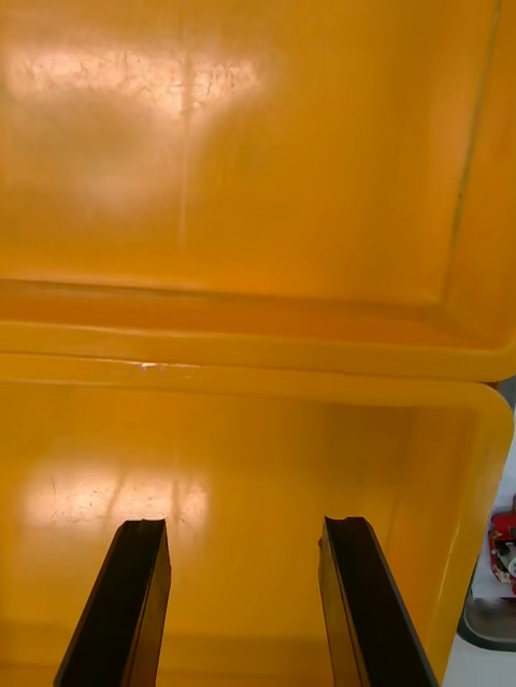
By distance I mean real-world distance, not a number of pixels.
Question: How much distance lies between pixel (240,48) and pixel (347,231), point to point?
Answer: 0.108 m

Question: What depth does the camera see pixel (53,352) at?
Answer: 0.188 m

Question: how far between pixel (53,352) and pixel (321,636)
Answer: 0.295 m

Question: what depth is pixel (461,527) at
Answer: 0.211 m

Question: Quick one: depth of pixel (34,412)?
Answer: 0.267 m

Question: Which is nearer to us in this shot, pixel (342,350) or pixel (321,636)?
Answer: pixel (342,350)

Question: How far is pixel (240,48) from where the picture was taken?
Answer: 0.211 m

Question: Say the depth of pixel (347,231).
Answer: 0.235 m

